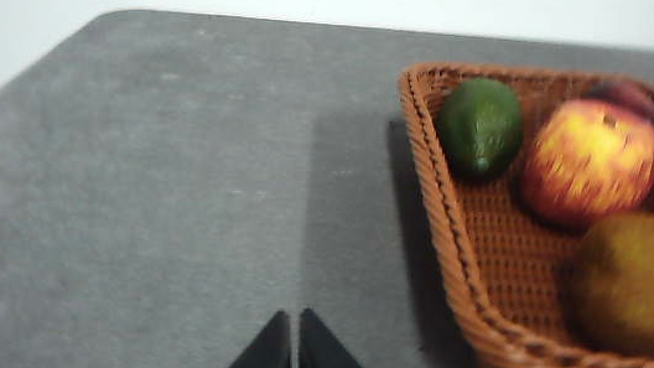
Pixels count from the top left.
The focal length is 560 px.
**Question:** Turn this picture upside down. Is the green avocado at (481, 125) then on the left or right of the brownish round fruit at (629, 284)?
**Answer:** Right

**Question:** Scanning the photo from top to bottom, which of the green avocado at (481, 125) or the brownish round fruit at (629, 284) would you reach first?
**Answer:** The green avocado

**Question:** Which way does the brownish round fruit at (629, 284) slide in the picture if it's pulled toward the green avocado at (481, 125), right or left?
**Answer:** Left

**Question:** With a gradient filter shading the lower part of the frame, which of the green avocado at (481, 125) or the brownish round fruit at (629, 284) receives heavier shading?
**Answer:** The brownish round fruit

